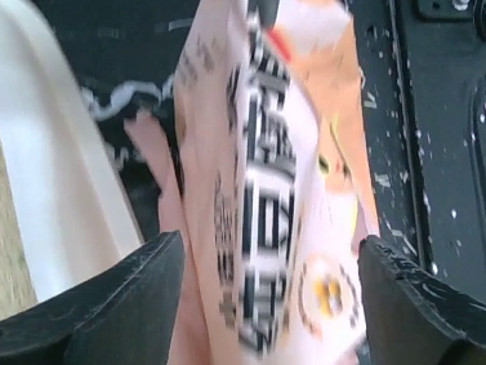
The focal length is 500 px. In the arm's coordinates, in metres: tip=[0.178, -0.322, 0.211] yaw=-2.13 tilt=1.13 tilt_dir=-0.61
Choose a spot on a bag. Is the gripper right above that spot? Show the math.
Bag: pixel (277, 196)
Going straight down, the gripper lands at: (261, 258)
Gap right in the picture ≈ 0.006 m
Gap up in the picture ≈ 0.023 m
Picture right, in the arm's axes = (cos(yaw), sin(yaw)) = (cos(-2.13), sin(-2.13)) = (-0.531, -0.848)
Picture up, in the arm's axes = (-sin(yaw), cos(yaw)) = (0.848, -0.531)
Move = gap right × picture right + gap up × picture up = 0.006 × (-0.531, -0.848) + 0.023 × (0.848, -0.531) = (0.016, -0.017) m
New position = tip + move = (0.178, -0.322) + (0.016, -0.017) = (0.194, -0.339) m
Length of the move = √(0.016² + (-0.017)²) = 0.023 m
Lined up (within 0.02 m)? 0.023 ≥ 0.02, so no
